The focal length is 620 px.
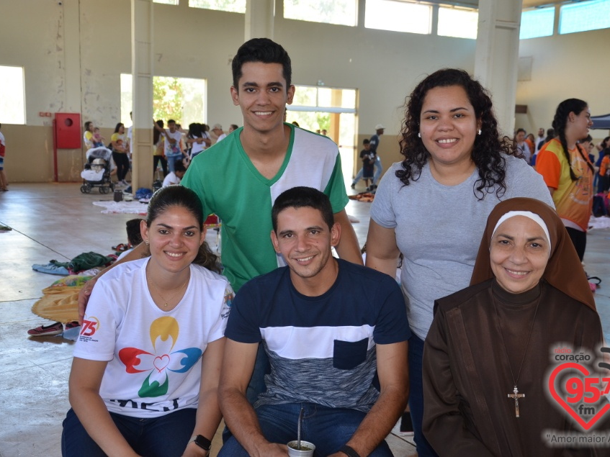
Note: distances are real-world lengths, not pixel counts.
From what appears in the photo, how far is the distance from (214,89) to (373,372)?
17351mm

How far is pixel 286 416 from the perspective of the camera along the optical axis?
93.2 inches

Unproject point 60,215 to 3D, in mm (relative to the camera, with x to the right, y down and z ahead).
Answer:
(-4543, -240, 11506)

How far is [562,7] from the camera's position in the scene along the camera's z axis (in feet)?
69.0

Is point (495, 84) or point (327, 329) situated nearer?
point (327, 329)

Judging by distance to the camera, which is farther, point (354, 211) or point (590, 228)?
point (354, 211)

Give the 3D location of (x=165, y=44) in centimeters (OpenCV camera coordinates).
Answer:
(-408, -537, 1810)

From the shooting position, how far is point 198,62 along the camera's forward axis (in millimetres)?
18568

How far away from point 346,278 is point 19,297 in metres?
4.73

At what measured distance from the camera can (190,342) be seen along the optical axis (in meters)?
2.44

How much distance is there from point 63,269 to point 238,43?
1377 centimetres

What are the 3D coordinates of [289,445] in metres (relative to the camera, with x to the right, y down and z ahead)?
(-0.05, 0.71, 2.03)

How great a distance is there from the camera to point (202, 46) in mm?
18567

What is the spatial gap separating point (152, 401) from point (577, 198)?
142 inches

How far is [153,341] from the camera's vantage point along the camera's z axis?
2400 mm

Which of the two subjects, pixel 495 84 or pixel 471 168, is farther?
pixel 495 84

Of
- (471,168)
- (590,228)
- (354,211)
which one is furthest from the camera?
(354,211)

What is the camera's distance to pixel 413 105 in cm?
248

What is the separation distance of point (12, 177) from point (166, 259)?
57.6ft

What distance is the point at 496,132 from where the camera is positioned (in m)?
2.38

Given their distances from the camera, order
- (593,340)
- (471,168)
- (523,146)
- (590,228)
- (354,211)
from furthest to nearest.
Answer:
(523,146) → (354,211) → (590,228) → (471,168) → (593,340)

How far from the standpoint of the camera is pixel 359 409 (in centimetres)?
239

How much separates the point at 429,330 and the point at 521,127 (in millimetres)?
22391
